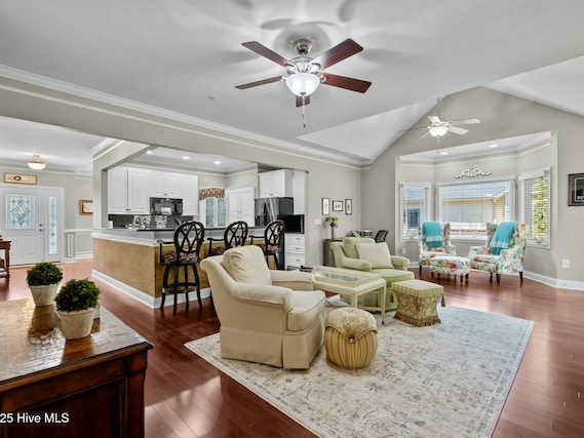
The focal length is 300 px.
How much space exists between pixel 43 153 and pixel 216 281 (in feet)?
21.8

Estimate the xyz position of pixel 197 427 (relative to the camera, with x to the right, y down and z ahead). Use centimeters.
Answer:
(-54, 120, 174)

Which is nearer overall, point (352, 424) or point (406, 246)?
point (352, 424)

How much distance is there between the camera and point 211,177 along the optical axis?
28.1 feet

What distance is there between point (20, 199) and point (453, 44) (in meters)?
9.87

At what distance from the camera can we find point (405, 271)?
3.86m

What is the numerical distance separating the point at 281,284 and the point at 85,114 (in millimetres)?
2795

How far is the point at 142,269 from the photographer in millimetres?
4300

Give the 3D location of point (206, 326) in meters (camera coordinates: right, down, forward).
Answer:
(-0.93, 1.18, 3.30)

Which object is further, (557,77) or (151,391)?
(557,77)

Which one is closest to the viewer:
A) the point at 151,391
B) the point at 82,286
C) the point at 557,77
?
the point at 82,286

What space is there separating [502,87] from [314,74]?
14.7 feet

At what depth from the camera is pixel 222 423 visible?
177 cm

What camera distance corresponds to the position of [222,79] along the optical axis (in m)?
3.11

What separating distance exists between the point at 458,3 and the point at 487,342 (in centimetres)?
284

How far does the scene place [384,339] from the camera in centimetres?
287

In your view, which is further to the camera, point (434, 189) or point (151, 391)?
point (434, 189)

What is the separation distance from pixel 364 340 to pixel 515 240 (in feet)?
14.8

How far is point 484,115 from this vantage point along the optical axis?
551cm

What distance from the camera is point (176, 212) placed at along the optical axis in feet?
25.0

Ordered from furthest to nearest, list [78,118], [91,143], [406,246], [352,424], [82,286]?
[406,246], [91,143], [78,118], [352,424], [82,286]

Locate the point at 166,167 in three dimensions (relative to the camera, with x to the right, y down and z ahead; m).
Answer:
(-3.08, -1.27, 7.50)

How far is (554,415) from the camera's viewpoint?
1.76 m
